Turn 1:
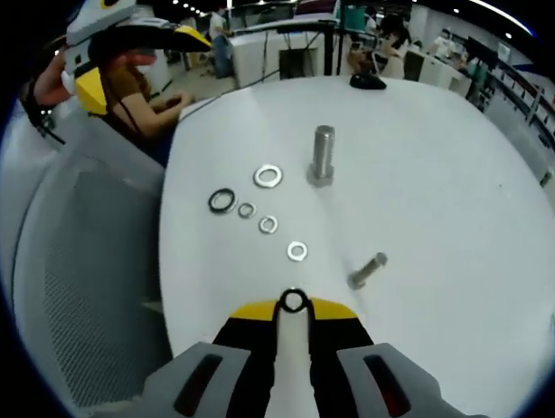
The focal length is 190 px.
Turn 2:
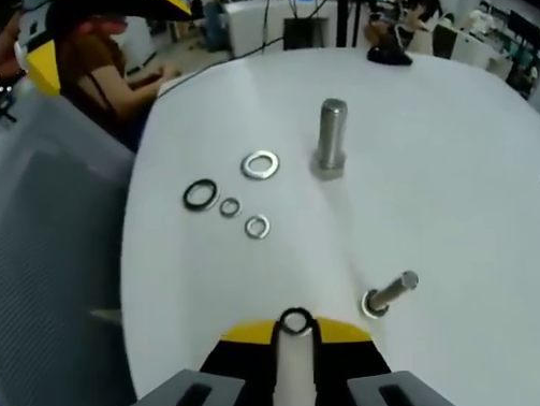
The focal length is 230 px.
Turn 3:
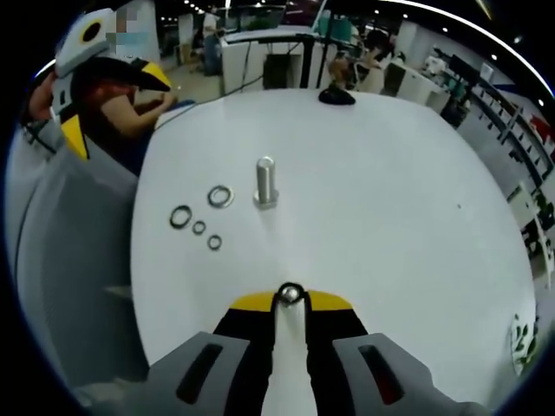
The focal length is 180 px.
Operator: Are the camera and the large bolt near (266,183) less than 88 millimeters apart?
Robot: no
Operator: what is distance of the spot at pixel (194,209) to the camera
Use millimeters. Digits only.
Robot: 224
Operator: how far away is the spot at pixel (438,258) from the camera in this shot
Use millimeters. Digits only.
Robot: 204
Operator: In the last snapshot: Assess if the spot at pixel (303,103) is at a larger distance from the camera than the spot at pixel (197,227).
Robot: yes
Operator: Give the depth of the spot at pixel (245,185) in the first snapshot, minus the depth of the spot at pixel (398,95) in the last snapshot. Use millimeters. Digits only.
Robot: -1903
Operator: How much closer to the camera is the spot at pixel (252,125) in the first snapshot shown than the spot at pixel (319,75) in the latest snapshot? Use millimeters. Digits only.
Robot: 1082
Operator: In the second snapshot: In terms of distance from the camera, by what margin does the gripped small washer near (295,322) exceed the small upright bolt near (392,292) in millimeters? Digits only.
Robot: 34
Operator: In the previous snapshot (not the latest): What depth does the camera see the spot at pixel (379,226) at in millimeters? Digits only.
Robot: 162
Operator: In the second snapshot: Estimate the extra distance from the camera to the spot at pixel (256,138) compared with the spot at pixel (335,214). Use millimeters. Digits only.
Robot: 65
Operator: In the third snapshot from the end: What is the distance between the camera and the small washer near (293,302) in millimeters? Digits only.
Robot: 125
